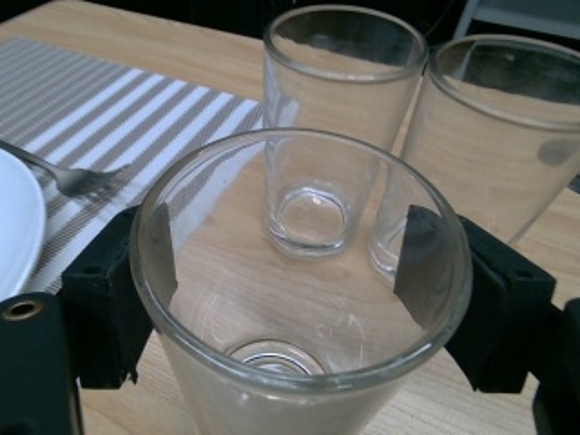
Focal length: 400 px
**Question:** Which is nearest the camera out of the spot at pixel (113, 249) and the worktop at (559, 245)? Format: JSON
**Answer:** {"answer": "spot at pixel (113, 249)"}

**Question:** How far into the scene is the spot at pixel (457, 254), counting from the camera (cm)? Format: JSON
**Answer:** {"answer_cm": 7.5}

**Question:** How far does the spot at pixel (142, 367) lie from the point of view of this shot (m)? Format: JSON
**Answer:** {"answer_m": 0.169}

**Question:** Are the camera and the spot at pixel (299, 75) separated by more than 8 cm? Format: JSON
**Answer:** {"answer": true}

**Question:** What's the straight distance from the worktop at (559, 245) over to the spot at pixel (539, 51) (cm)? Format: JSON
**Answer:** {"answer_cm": 12.8}

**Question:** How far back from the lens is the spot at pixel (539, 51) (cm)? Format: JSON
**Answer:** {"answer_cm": 15.9}

